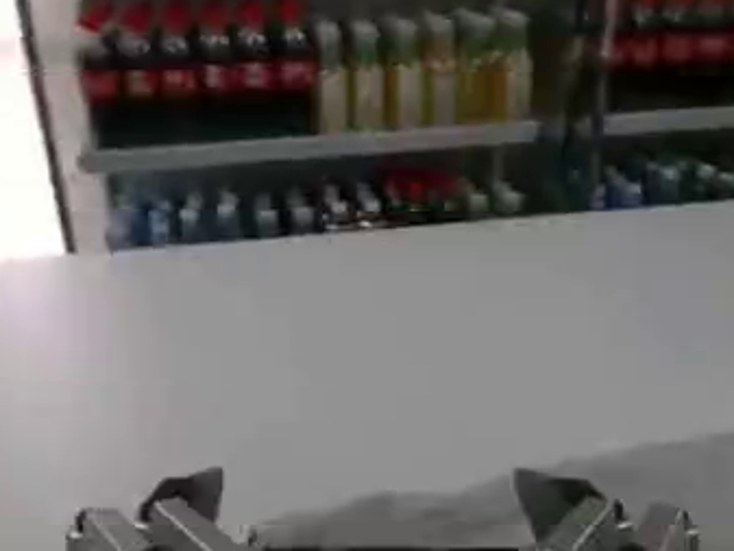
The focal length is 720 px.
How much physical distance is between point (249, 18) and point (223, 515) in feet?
3.945

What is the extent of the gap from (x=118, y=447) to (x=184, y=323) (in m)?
0.147

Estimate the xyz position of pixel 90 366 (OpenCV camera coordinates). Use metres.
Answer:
(-0.181, 0.060, 0.458)

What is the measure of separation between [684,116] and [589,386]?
1.225 metres

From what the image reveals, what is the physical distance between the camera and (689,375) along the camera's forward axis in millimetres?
432

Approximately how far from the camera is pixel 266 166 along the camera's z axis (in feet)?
5.241

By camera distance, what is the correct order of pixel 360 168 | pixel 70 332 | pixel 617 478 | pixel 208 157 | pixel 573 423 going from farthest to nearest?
pixel 360 168 > pixel 208 157 > pixel 70 332 > pixel 573 423 > pixel 617 478

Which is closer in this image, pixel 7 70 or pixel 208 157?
pixel 208 157

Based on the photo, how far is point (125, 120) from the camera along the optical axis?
135.1cm

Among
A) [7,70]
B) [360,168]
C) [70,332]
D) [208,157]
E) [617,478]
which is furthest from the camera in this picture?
[7,70]

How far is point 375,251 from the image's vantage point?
634 mm

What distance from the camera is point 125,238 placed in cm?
140.1

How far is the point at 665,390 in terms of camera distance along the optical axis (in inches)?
16.43

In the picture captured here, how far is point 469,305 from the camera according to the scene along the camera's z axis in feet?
1.733

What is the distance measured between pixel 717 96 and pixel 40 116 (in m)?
1.305

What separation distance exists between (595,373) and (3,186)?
74.17 inches

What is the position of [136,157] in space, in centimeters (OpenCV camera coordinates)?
(-44.2, -22.3, 135.8)

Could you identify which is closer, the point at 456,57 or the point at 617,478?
the point at 617,478

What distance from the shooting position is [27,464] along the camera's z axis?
36.4 cm

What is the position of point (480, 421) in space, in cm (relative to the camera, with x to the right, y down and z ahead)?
(6.1, 8.0, 39.3)

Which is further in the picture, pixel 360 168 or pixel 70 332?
pixel 360 168

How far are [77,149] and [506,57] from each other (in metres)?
0.875

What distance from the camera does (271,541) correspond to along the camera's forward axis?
0.983 feet
